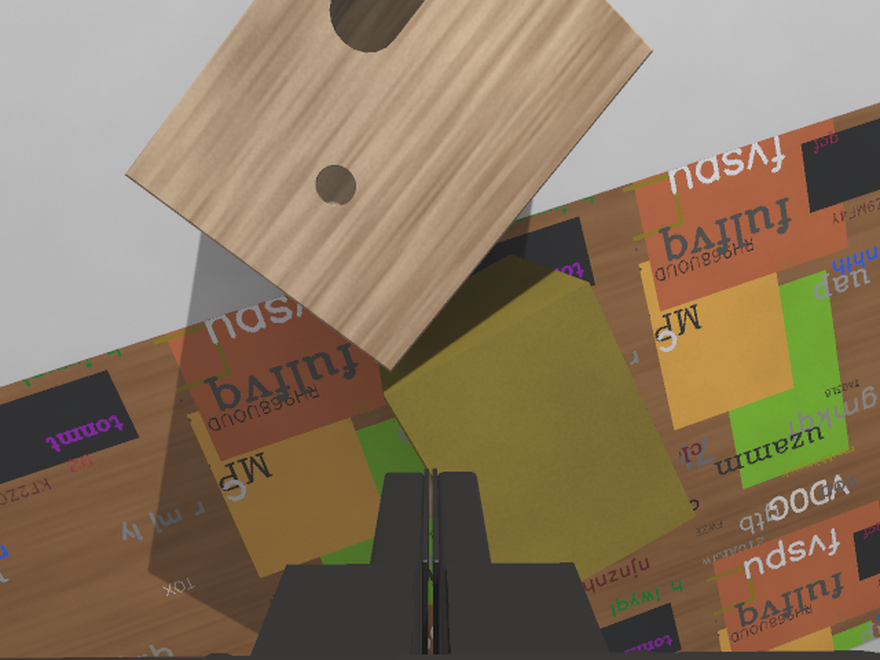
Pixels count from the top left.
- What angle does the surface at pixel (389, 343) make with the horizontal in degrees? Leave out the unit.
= 0
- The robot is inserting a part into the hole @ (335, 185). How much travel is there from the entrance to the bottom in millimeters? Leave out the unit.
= 4
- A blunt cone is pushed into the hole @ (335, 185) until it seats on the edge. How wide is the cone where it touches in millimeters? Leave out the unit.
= 8
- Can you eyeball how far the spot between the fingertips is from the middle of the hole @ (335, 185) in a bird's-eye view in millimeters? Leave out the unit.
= 64
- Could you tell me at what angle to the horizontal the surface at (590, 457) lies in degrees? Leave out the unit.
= 0
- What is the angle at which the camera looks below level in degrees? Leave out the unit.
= 75
